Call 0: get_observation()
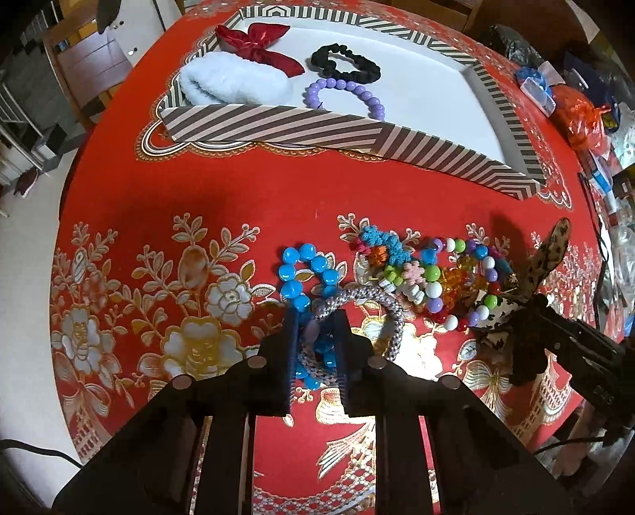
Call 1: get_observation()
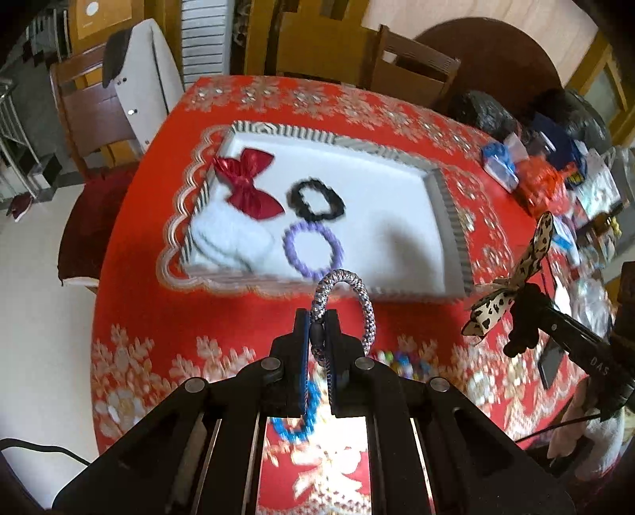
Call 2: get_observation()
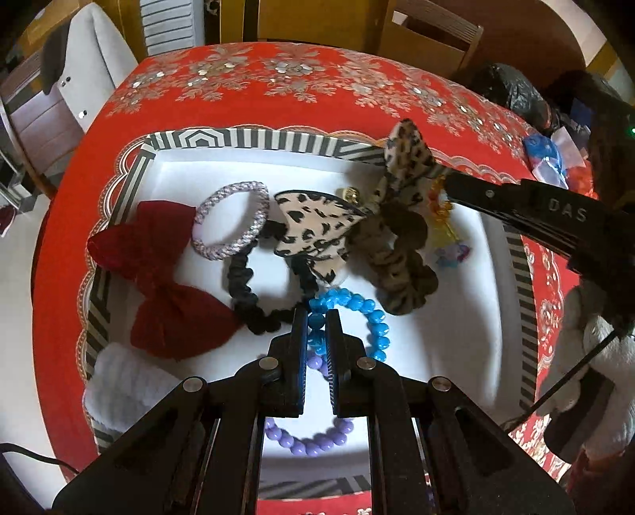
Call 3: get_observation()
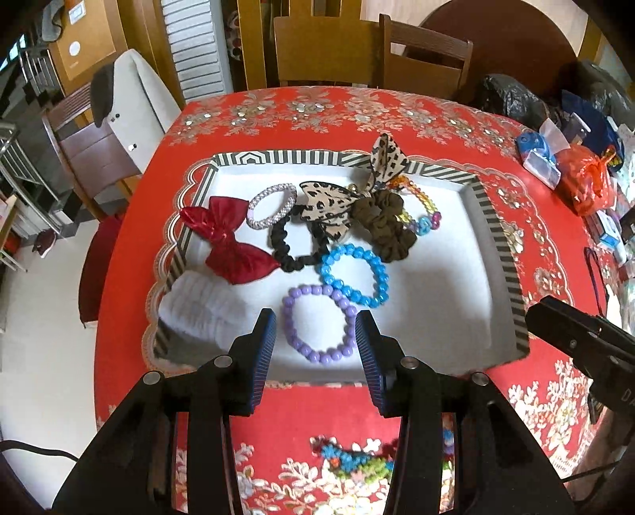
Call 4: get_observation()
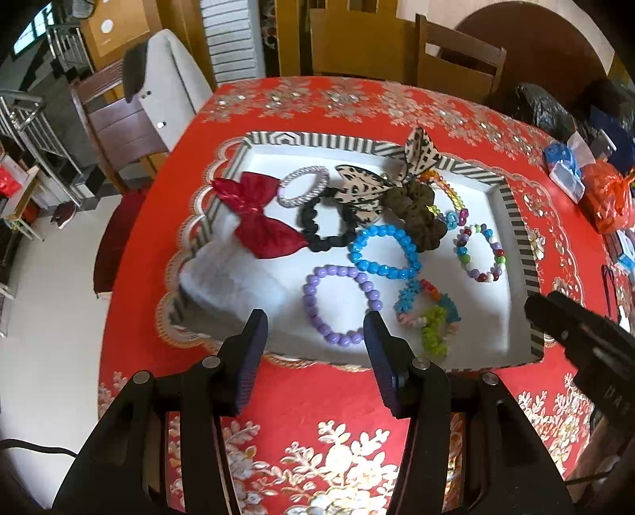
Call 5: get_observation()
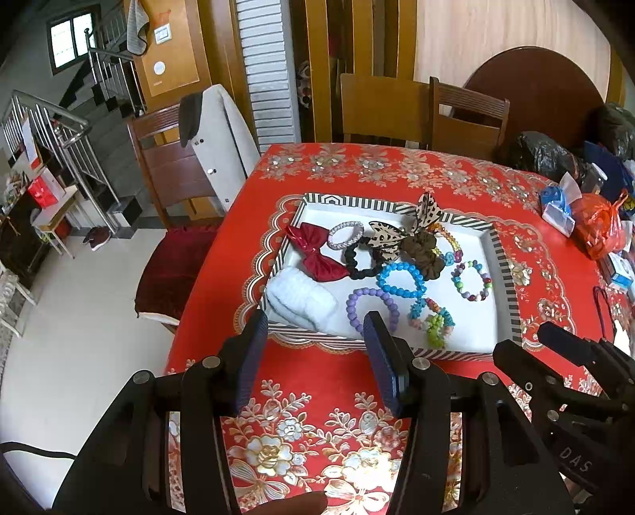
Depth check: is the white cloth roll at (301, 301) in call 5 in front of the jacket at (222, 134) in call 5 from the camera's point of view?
Yes

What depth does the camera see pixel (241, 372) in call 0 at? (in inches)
2.9 inches

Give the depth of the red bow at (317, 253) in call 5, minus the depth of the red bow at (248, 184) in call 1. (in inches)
2.2 inches

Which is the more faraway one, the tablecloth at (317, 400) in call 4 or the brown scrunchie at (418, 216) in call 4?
The brown scrunchie

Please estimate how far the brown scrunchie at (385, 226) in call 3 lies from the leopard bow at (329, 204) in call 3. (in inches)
2.1 inches

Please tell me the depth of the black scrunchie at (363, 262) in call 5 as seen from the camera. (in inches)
13.3 inches

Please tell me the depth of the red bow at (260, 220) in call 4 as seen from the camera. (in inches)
8.3 inches

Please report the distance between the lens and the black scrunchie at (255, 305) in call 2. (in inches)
5.5 inches

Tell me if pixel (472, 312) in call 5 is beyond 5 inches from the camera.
Yes

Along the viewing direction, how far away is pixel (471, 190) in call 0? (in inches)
6.7 inches

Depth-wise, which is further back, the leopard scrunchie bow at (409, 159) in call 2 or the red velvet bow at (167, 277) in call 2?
The leopard scrunchie bow

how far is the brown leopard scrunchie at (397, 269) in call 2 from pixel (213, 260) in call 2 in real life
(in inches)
4.6 inches

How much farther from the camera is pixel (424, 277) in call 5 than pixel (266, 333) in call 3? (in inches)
8.3 inches

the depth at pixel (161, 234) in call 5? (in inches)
60.2 inches

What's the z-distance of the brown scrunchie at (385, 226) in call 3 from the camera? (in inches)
8.4 inches

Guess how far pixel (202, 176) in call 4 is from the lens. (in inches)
10.6 inches

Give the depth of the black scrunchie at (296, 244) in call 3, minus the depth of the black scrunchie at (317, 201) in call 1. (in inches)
-2.6 inches

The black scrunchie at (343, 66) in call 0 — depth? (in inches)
7.4 inches

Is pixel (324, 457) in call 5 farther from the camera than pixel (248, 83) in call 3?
No

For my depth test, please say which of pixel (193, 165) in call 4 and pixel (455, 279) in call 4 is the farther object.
Pixel (193, 165) in call 4

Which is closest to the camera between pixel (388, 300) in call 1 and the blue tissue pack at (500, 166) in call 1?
Pixel (388, 300) in call 1

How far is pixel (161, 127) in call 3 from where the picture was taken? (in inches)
21.3 inches

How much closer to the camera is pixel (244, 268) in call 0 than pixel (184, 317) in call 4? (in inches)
1.6 inches

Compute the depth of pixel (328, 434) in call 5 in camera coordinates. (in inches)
8.0 inches

